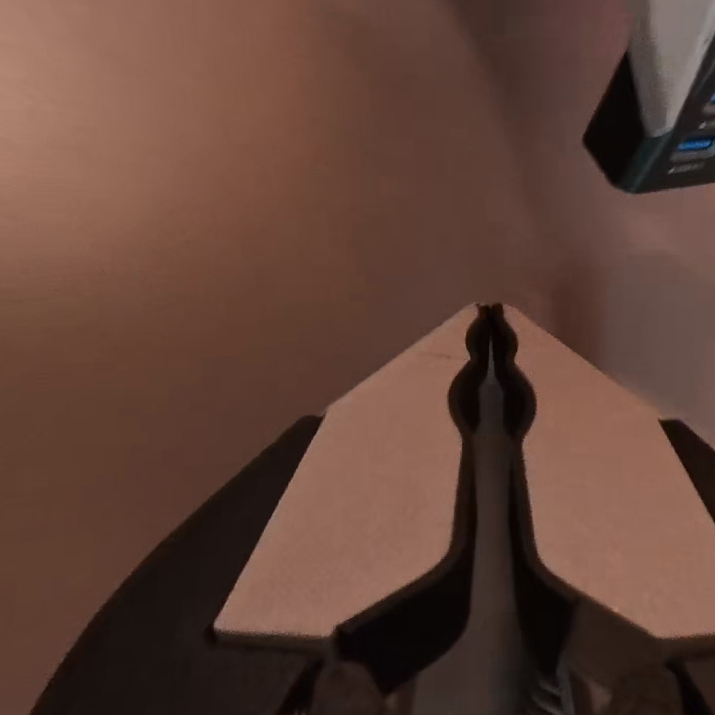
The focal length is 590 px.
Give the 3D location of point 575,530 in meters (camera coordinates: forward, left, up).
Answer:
(0.072, -0.028, -0.023)

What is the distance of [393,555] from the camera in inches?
2.89

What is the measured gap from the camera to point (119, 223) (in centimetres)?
16.3

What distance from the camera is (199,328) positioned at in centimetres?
16.2

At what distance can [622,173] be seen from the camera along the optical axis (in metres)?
0.133

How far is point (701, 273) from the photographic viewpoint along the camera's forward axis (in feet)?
0.645

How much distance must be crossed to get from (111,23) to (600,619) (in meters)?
0.182

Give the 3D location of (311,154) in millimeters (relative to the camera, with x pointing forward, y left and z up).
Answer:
(175, 11, 58)

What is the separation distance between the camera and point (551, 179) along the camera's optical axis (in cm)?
19.0

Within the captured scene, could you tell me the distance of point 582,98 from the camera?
199 mm

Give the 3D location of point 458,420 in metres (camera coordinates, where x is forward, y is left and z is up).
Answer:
(0.100, -0.018, -0.011)

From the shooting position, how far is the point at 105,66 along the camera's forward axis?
0.169m

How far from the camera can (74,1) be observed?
17.0 cm
